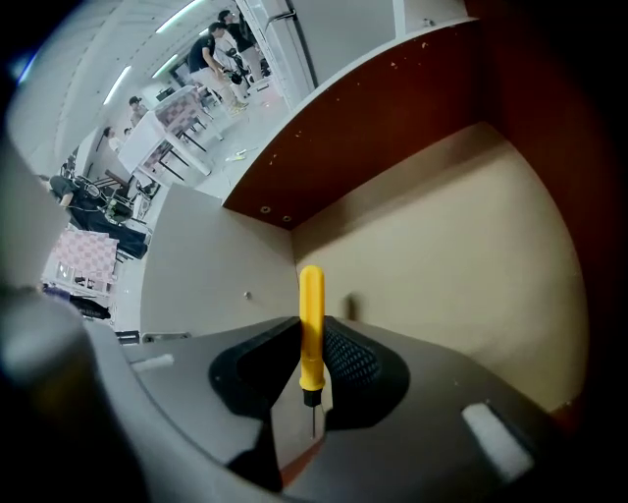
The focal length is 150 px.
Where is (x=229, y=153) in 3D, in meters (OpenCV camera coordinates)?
(-0.840, -0.916, 1.223)

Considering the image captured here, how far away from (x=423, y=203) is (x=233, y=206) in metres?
0.183

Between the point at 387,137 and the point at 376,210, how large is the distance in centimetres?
6.7

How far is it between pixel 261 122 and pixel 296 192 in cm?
180.5

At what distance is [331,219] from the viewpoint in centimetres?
16.7

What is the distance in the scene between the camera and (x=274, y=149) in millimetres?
99

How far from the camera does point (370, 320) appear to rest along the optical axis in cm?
12.1

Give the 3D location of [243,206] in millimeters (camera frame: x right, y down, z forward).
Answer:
(-74, -41, 147)

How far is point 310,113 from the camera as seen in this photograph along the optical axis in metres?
0.079

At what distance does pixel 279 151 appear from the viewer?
10.1 cm

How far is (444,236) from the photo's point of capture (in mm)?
94

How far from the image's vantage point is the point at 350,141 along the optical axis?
102mm

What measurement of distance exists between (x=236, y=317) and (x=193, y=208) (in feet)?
0.351

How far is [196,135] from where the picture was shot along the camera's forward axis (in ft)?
6.746

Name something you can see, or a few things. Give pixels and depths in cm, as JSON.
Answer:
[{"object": "open drawer", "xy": [442, 245], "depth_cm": 9.4}, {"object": "yellow-handled screwdriver", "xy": [311, 305], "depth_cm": 10.6}]

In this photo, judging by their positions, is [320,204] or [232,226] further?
[320,204]

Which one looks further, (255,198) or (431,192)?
(255,198)

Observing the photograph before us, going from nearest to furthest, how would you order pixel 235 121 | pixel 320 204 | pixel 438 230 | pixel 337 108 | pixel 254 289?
pixel 337 108, pixel 438 230, pixel 254 289, pixel 320 204, pixel 235 121
